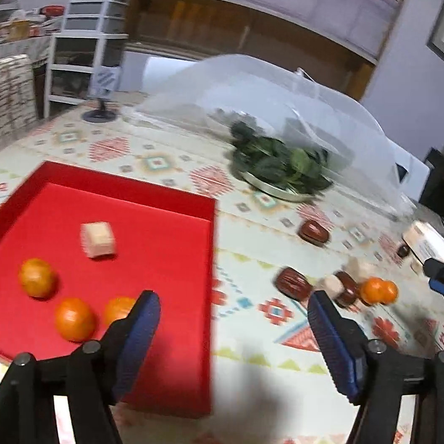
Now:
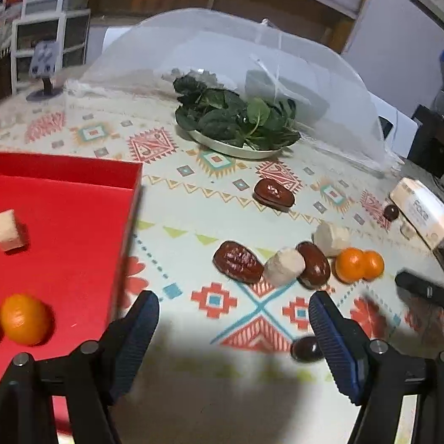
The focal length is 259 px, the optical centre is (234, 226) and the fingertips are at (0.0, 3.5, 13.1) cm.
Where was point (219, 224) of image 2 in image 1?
[274, 254]
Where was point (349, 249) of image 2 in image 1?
[373, 278]
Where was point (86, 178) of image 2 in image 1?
[167, 205]
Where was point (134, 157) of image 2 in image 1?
[200, 191]
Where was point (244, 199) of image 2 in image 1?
[290, 235]
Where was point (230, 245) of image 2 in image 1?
[288, 270]
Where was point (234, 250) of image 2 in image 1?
[292, 274]
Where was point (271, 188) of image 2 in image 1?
[313, 227]
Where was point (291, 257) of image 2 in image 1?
[333, 281]
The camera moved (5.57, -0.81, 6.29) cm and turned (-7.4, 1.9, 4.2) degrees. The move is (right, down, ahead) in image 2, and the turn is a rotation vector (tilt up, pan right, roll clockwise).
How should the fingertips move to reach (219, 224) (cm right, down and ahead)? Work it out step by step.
Match in image 1: (274, 254)
Lens distortion: small
Corrected for the turn = (274, 254) rotated by (7.4, -1.9, -4.2) degrees = (266, 218)
Shift in x = 266 - 219 = 47 px
Pixels from centre = 266 - 234 = 32 px
Depth = (focal length * move right - pixels from centre * move ahead) / shift = (259 * 5.57 - 32 * 6.29) / 47 = (1442.63 - 201.28) / 47 = 1241.35 / 47 = 26.4 cm
Right of the camera = (x - centre x) * depth / focal length = (219 - 234) * 26.4 / 259 = -1.5 cm
Down from the camera = (y - centre y) * depth / focal length = (224 - 226) * 26.4 / 259 = -0.2 cm
From the fingertips = (right, down, depth) - fingertips = (-1.5, -0.2, 26.4) - (0.0, 3.5, 13.1) = (-1.5, -3.7, 13.3) cm
Between the fingers? no
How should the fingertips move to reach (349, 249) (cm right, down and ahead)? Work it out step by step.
Match in image 1: (373, 278)
Lens distortion: too large to triangulate
Depth by eye: about 24.8 cm
Right of the camera: about 11.8 cm
Down from the camera: about 2.4 cm
From the fingertips = (right, down, depth) - fingertips = (11.8, 2.4, 24.8) - (0.0, 3.5, 13.1) = (11.8, -1.1, 11.7) cm
Between the fingers? no
